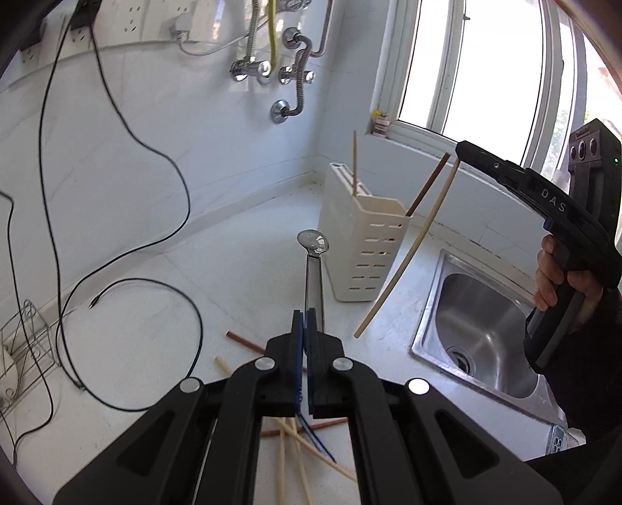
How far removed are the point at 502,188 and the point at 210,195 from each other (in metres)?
0.783

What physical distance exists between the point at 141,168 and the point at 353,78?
2.029ft

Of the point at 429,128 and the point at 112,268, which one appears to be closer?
the point at 112,268

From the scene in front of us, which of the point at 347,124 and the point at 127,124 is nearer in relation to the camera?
the point at 127,124

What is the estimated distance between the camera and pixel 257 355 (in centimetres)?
29.6

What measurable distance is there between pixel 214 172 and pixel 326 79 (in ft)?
1.511

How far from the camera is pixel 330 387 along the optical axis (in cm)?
7.2

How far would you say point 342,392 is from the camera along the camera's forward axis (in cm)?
7.0

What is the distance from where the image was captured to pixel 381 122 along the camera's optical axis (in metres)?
0.603

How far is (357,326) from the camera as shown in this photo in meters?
0.358

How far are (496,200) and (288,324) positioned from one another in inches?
24.71

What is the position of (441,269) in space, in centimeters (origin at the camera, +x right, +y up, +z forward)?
(31.6, -1.9, 50.6)

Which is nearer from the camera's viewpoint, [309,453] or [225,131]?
[309,453]

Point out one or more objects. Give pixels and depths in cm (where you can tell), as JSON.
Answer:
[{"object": "steel sink", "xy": [482, 330], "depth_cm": 54.2}, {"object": "cream utensil holder", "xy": [363, 248], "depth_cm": 32.0}, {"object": "metal spoon", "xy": [314, 267]}]

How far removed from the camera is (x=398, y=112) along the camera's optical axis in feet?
1.984

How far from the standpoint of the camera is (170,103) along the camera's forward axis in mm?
286

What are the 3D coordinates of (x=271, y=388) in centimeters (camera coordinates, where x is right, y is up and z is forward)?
(-1.2, -4.2, 7.1)

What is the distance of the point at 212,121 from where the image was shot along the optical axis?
0.381 meters
